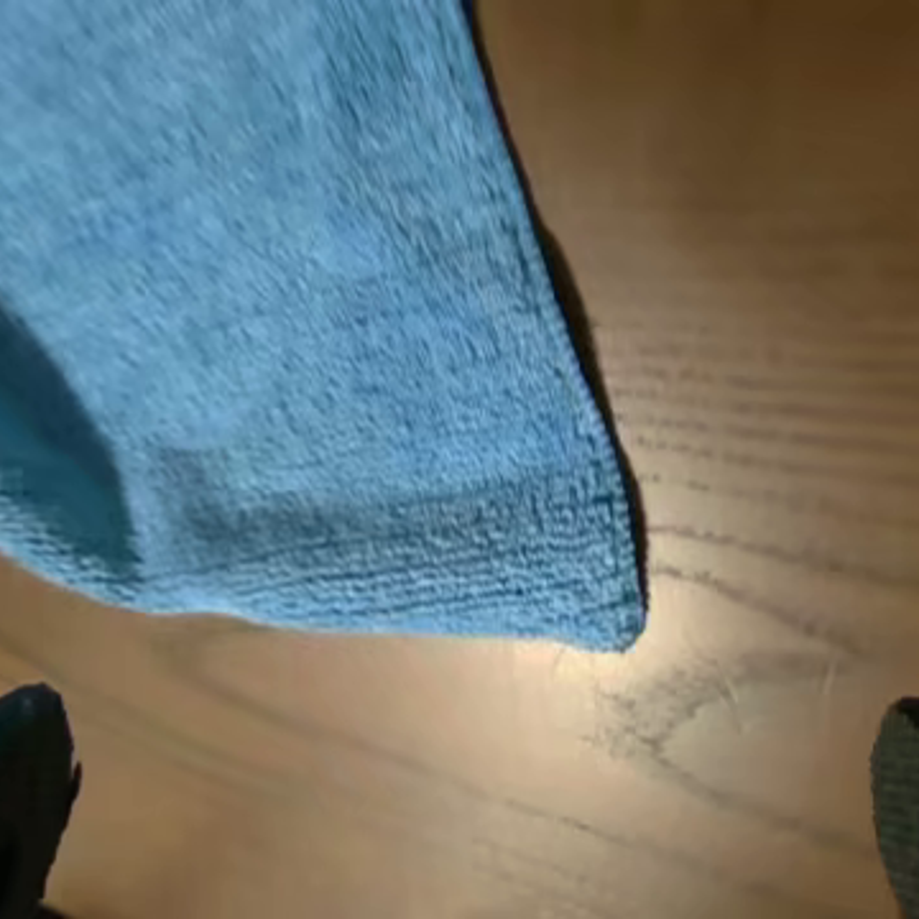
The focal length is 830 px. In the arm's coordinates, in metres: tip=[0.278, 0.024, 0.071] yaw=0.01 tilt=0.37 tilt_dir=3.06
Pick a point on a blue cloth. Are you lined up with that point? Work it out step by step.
Blue cloth: at (111, 320)
Going straight down, the gripper lands at: (616, 481)
Error right in the image ≈ -0.130 m
Error up in the image ≈ 0.020 m
Image right, in the arm's axes = (cos(yaw), sin(yaw)) = (cos(0.01), sin(0.01)) = (1.000, 0.010)
Image up, in the arm's axes = (-sin(yaw), cos(yaw)) = (-0.010, 1.000)
Move = error right × image right + error up × image up = -0.130 × (1.000, 0.010) + 0.020 × (-0.010, 1.000) = (-0.130, 0.019) m
Target = tip + move = (0.278, 0.024) + (-0.130, 0.019) = (0.148, 0.043) m
Length of the move = √((-0.130)² + 0.019²) = 0.131 m
Lined up (within 0.02 m)? 0.131 ≥ 0.02, so no
